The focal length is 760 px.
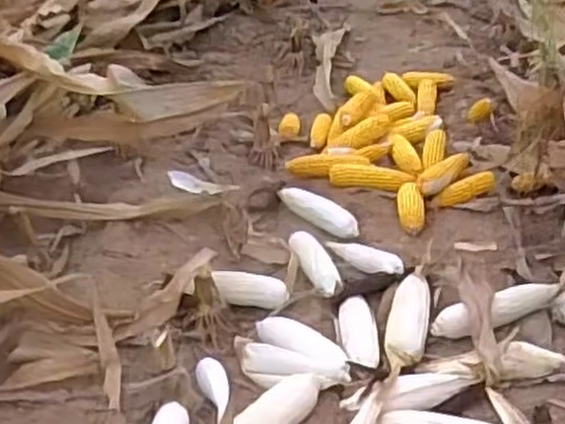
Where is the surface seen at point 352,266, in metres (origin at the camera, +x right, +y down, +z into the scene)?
(0.128, 0.100, 1.389)

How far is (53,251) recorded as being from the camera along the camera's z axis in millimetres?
1511

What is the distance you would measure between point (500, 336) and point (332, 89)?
1.102 m

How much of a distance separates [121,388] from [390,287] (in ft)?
1.576

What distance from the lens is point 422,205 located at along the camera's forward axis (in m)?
1.565

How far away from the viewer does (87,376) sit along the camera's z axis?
1.161 meters

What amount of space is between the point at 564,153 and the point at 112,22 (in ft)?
4.169

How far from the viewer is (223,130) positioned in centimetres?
186.4

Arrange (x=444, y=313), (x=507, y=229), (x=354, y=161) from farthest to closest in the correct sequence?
(x=354, y=161)
(x=507, y=229)
(x=444, y=313)

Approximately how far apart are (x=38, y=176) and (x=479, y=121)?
1027 mm

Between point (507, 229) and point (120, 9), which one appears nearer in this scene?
point (507, 229)

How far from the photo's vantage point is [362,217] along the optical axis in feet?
5.197

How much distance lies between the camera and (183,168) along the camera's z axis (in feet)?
5.640

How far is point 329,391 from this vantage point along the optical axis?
1120 millimetres

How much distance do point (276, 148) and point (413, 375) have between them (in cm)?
81.4

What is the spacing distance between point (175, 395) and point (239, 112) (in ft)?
3.053

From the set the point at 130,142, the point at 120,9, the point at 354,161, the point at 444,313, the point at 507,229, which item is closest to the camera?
the point at 444,313

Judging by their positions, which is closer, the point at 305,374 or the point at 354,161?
the point at 305,374

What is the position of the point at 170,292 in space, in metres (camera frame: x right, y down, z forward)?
(-0.175, 0.125, 1.200)

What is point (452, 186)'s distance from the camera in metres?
1.577

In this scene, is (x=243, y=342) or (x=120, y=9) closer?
(x=243, y=342)

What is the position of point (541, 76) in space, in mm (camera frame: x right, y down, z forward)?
(474, -248, 1376)

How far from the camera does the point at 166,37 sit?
2.276 m
